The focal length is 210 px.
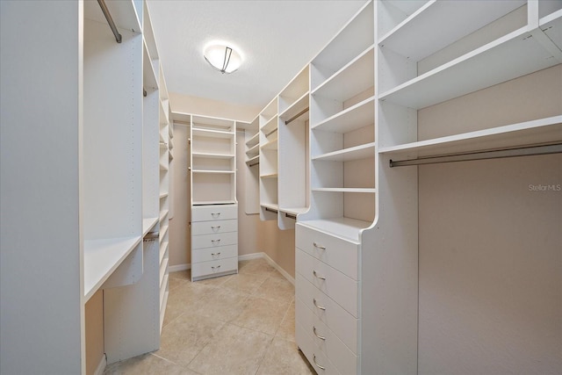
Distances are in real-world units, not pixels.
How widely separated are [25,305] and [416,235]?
65.8 inches

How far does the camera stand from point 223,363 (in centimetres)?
157

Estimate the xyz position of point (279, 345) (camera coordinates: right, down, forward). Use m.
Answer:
(-0.01, 1.31, 1.73)

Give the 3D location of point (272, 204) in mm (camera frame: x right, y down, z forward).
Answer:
(-119, 239, 2975)

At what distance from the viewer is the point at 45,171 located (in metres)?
0.50

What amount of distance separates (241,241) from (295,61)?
113 inches

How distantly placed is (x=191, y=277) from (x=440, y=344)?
2724mm

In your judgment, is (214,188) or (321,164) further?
(214,188)

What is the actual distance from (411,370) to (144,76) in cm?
267

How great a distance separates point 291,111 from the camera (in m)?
2.19

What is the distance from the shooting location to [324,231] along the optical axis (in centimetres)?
136

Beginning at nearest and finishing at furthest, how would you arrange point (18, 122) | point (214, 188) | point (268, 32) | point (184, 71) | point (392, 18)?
point (18, 122) → point (392, 18) → point (268, 32) → point (184, 71) → point (214, 188)

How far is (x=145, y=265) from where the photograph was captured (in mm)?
1614

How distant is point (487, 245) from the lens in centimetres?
104

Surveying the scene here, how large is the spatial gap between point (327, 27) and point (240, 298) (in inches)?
117

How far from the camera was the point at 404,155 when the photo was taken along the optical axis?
4.05 feet

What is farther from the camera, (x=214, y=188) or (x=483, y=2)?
(x=214, y=188)

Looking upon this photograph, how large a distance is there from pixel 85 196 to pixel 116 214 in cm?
15

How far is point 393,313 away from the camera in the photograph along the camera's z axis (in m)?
1.21

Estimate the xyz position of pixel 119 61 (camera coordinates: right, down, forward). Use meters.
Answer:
(-0.82, -0.64, 1.05)

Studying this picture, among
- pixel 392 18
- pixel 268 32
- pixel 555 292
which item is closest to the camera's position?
pixel 555 292

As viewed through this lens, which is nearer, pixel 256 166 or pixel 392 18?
pixel 392 18

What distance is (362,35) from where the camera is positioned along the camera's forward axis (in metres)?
1.38
